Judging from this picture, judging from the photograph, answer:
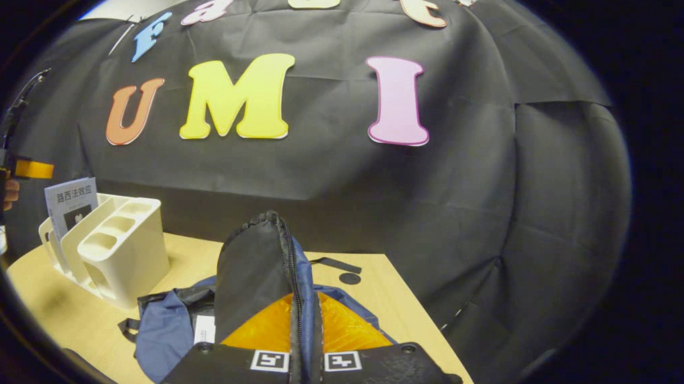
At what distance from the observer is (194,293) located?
273 mm

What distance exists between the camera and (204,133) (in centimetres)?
53.6

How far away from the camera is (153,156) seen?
520mm

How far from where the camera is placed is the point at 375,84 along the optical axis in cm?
53.0

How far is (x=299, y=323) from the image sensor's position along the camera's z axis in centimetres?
9.0

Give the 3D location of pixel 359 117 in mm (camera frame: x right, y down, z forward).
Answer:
(51, -218, 538)

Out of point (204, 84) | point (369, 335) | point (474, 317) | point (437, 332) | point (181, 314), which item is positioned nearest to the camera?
point (369, 335)

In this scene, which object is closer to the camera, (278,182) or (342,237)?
(278,182)

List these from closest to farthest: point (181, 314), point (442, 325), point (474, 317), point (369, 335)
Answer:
point (369, 335), point (181, 314), point (474, 317), point (442, 325)

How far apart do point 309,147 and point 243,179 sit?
201mm

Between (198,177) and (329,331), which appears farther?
(198,177)

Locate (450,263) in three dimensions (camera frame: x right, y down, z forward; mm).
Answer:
(363, 244, 618)

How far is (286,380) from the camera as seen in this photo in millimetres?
42

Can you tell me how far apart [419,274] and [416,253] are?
0.286 feet

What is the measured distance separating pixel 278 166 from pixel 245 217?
0.187 m

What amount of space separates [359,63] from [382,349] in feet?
2.206

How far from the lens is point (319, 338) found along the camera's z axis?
77mm

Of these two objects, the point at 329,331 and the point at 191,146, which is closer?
the point at 329,331

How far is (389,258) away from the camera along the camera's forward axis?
645mm

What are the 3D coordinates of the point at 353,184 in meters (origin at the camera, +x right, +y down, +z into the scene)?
(0.030, -0.022, 0.569)

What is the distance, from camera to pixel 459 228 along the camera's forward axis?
0.596 m

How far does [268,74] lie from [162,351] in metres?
0.747

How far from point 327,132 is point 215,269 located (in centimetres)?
47.8
